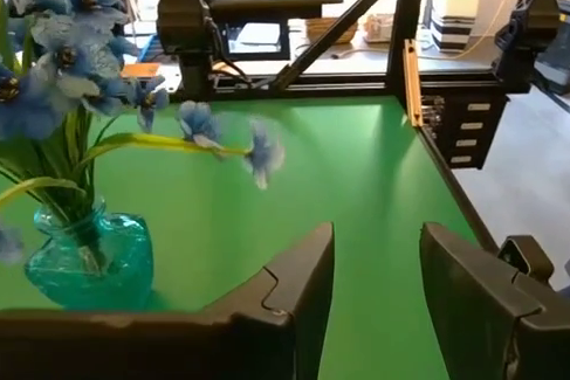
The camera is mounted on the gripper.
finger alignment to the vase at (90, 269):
0.201 meters to the left and 0.114 meters down.
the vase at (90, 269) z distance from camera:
0.291 meters.
